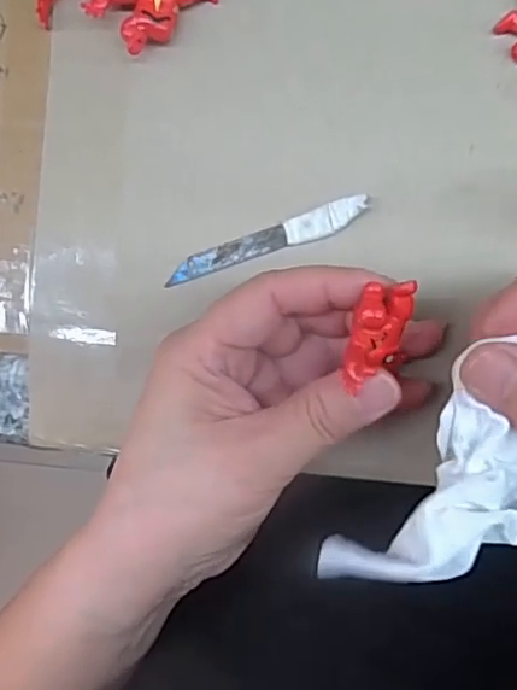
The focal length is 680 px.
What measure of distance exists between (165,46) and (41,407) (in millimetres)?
158

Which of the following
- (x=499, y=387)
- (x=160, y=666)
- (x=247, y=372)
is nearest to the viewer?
(x=499, y=387)

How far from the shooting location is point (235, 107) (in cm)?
27.2

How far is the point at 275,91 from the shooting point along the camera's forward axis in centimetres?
27.0

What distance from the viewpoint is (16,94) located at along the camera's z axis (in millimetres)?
284

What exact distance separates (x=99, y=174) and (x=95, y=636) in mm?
178

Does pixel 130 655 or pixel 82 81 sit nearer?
pixel 130 655

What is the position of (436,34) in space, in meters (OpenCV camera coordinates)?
(0.068, -0.119, 0.265)

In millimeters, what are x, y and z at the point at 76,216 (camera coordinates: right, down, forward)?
(-76, -53, 278)

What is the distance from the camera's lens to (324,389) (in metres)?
0.218

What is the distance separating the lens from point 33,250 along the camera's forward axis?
0.279 meters

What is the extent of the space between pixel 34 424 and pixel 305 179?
0.495ft

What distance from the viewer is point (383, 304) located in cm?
21.6

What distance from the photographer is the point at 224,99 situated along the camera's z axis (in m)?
0.272

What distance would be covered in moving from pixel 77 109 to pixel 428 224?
15.0cm

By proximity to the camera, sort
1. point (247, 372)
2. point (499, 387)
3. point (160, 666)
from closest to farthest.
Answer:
1. point (499, 387)
2. point (247, 372)
3. point (160, 666)

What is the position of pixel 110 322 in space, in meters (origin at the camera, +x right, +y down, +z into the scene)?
(-0.061, -0.009, 0.275)

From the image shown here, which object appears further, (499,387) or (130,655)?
(130,655)

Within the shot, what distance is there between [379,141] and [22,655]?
0.756 feet

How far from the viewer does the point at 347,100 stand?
266 millimetres

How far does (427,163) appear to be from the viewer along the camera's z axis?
0.263m

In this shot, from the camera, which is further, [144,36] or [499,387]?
[144,36]

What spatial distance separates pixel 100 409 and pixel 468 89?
19.0cm
